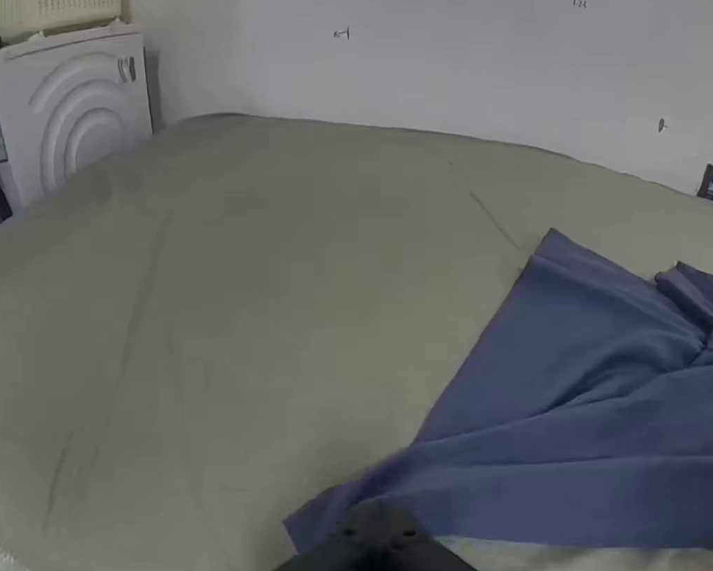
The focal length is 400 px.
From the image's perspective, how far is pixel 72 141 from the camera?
31.28 inches

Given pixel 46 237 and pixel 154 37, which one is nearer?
pixel 46 237

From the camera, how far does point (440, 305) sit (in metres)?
0.348

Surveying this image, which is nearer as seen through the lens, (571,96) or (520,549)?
(520,549)

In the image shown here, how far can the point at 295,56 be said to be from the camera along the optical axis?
42.05 inches

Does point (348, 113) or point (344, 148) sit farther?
point (348, 113)

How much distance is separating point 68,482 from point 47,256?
1.168 feet

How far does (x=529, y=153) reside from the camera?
37.35 inches

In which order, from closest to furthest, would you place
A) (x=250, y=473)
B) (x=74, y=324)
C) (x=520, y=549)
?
(x=520, y=549), (x=250, y=473), (x=74, y=324)

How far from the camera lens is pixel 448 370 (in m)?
0.283

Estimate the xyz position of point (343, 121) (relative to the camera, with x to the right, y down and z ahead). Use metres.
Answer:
(-0.042, -0.499, 1.146)

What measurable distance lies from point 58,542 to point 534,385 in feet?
1.115

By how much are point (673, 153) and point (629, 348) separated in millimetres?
1114

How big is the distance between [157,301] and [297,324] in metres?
0.142

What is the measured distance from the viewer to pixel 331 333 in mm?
313

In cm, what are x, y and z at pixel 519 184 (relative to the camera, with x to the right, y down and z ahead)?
(29.8, -19.6, 68.5)

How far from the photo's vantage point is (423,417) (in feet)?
0.814

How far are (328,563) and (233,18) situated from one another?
4.450 feet

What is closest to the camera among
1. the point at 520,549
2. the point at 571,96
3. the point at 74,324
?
the point at 520,549

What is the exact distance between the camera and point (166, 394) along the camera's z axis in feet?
0.844

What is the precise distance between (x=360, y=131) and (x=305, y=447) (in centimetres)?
89.5

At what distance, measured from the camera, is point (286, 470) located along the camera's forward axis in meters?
0.213

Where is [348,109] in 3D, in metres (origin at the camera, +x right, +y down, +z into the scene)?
(-0.028, -0.532, 1.126)
